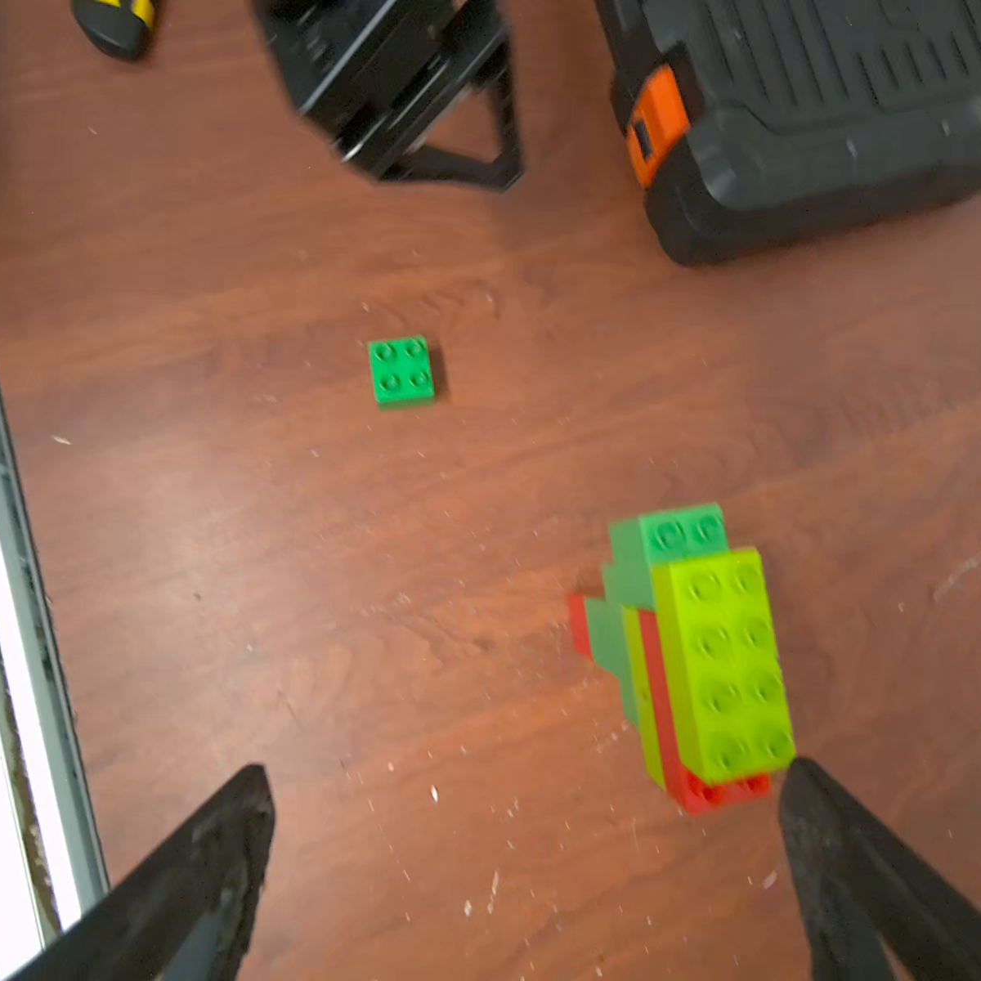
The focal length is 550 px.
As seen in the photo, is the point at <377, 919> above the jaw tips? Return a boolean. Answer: False.
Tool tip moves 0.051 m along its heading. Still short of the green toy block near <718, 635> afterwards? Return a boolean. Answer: true
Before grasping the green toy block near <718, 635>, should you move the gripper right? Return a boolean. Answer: true
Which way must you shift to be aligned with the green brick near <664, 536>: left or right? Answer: right
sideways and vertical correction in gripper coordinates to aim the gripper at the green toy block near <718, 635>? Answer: 5.9 cm to the right; 3.2 cm down.
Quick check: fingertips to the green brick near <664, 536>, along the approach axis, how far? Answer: Approx. 10.5 cm.
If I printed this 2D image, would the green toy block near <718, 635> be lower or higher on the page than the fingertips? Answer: Higher.
